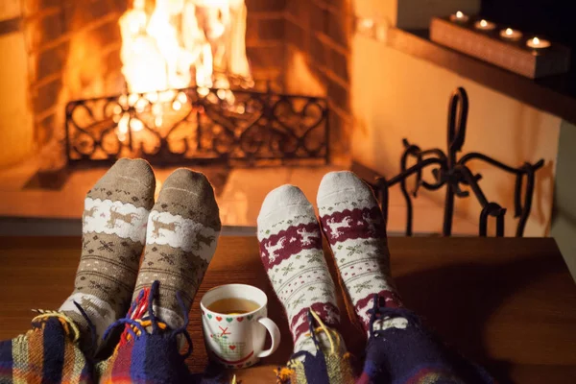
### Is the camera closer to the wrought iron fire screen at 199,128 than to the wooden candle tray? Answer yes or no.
no

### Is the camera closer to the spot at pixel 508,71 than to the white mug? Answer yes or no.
no

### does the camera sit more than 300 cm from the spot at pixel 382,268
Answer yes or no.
no

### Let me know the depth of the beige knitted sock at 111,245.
roughly 143 cm

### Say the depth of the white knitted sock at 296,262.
roughly 142 cm

